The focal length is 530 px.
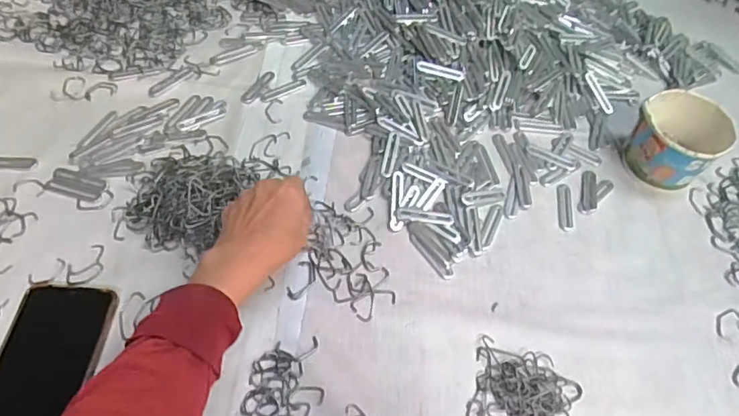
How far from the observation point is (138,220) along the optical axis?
515 millimetres

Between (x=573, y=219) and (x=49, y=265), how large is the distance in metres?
0.521

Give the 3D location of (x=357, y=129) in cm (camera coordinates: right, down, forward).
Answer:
(-1.4, -8.9, 60.3)

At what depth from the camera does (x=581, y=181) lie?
0.585 metres

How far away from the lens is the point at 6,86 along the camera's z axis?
61.0 centimetres

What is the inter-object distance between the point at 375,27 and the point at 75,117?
37.5cm

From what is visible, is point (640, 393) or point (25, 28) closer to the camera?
point (640, 393)

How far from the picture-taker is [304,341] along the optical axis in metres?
0.463

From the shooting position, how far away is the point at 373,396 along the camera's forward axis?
444mm

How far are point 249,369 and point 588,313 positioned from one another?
316mm

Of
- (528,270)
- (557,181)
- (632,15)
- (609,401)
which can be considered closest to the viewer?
(609,401)

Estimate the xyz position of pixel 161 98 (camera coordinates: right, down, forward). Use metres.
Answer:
(-0.241, -0.126, 0.612)

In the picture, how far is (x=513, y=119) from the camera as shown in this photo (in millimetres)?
631

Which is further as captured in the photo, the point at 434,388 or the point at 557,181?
the point at 557,181

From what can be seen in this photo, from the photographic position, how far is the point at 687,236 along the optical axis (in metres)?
0.558

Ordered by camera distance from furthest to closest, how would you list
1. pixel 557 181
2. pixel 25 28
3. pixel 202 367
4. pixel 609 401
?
pixel 25 28 > pixel 557 181 > pixel 609 401 > pixel 202 367

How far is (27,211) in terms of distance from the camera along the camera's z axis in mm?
519

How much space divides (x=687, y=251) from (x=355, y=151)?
364mm

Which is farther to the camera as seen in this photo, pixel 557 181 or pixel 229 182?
pixel 557 181

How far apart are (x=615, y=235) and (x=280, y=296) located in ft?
1.139

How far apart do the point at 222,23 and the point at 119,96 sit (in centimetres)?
17.3

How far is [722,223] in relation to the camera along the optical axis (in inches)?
22.38

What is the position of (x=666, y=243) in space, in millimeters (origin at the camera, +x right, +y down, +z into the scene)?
(309, 37, 550)
